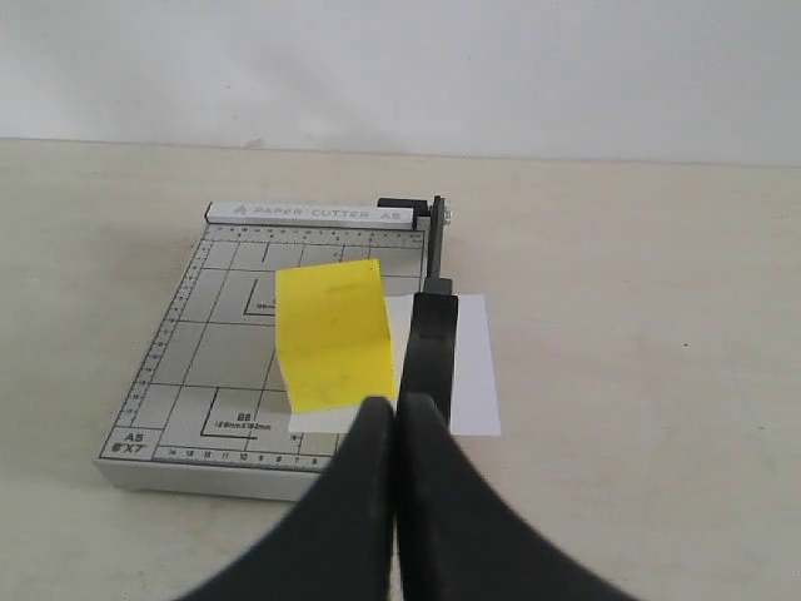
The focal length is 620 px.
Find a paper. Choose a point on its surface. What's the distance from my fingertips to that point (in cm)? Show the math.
Where the fingertips would meet: at (394, 438), depth ≈ 12.0 cm
Paper: at (332, 319), depth ≈ 33.2 cm
Forward = object depth − fingertip depth = 33.2 − 12.0 = 21.2 cm
Right of the fingertips ≈ -3.5 cm
Down from the fingertips ≈ -0.8 cm
Straight-line distance = √(forward² + right² + down²) = √(21.2² + (-3.5)² + (-0.8)²) = 21.5 cm
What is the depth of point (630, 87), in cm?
53.8
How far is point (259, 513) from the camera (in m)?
0.356
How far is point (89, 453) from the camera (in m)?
0.387
